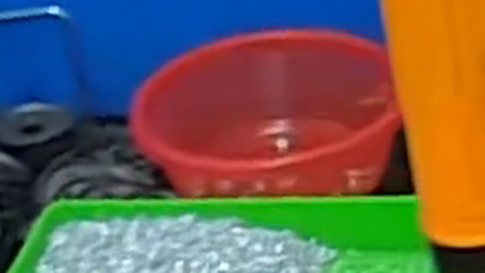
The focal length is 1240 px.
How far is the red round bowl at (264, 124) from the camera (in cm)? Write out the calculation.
Edge pixels: (129, 115), (399, 115)
Physical size: about 14.4 cm
Apparent size = 399 - 129 = 270 px
Distance from the camera = focal length * physical size / apparent size = 1240 * 14.4 / 270 = 66.1 cm
